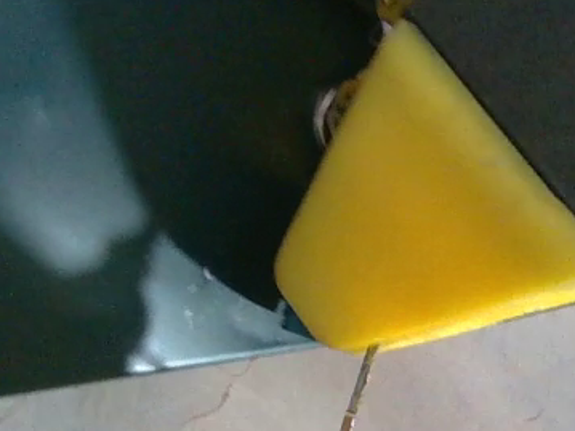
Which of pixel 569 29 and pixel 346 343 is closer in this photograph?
pixel 569 29

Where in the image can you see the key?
(354, 394)

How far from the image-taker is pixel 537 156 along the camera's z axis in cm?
6.4

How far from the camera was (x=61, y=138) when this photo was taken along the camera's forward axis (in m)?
0.072

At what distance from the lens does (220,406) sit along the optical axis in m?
0.224

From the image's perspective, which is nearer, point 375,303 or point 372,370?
point 375,303

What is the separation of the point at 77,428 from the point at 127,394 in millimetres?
21

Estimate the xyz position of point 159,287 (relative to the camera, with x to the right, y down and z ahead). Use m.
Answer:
(-0.016, 0.009, 0.081)

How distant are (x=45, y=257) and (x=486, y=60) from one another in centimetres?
5.2

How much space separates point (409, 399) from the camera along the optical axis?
30.4 centimetres

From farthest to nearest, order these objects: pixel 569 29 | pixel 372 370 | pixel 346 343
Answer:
pixel 372 370
pixel 346 343
pixel 569 29

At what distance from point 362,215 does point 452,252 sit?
0.038 ft

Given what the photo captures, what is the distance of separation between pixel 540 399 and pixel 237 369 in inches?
10.12

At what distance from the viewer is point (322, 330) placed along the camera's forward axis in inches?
3.28

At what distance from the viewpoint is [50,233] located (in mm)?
72

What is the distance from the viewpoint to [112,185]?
0.250ft

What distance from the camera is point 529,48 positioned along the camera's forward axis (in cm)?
6.3

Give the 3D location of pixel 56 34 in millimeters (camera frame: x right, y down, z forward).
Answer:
(-25, -19, 71)
